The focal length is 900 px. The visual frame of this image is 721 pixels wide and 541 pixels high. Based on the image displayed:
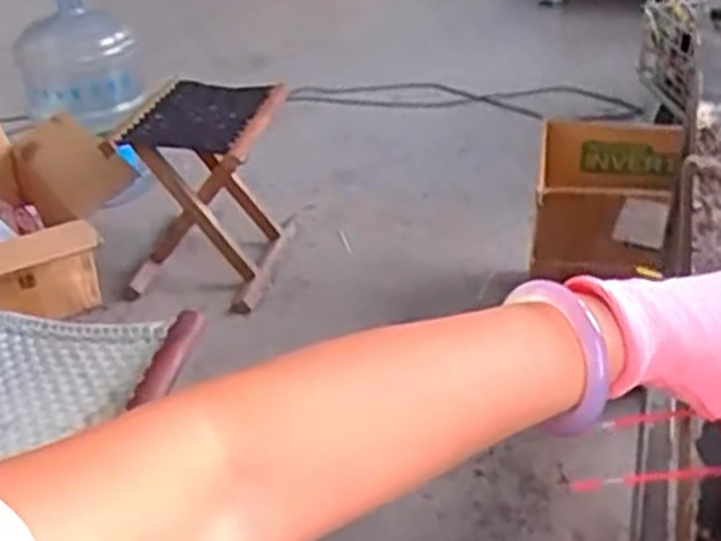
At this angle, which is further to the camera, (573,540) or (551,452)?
(551,452)

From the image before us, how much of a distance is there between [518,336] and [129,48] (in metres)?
1.719

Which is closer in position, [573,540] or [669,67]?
[573,540]

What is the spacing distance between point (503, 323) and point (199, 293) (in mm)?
1385

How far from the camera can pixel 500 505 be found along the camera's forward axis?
124.9cm

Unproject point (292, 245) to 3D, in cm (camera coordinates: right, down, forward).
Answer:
(-13.6, -4.9, 178.4)

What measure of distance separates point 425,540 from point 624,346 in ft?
2.850

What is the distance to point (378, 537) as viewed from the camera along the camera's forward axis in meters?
1.205

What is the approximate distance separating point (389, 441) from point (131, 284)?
1.410 meters

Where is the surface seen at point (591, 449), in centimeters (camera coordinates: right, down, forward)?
(33.2, 25.8, 131.6)

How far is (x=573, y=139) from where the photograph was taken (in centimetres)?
147.6

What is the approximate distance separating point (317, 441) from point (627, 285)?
17.3 centimetres

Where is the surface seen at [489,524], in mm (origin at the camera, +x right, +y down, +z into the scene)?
(173, 342, 1226)

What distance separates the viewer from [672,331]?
0.404 m

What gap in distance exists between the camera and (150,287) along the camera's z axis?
1.719m

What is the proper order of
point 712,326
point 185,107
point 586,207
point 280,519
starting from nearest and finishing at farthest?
point 280,519
point 712,326
point 586,207
point 185,107

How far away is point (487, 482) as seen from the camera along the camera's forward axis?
1.278 meters

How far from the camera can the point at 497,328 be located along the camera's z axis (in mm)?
397

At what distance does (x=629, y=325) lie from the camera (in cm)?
40.0

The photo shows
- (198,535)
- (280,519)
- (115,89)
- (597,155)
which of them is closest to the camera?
(198,535)

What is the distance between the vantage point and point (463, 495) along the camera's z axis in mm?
1259

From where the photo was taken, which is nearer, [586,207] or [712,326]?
[712,326]

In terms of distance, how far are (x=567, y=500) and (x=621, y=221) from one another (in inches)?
15.85
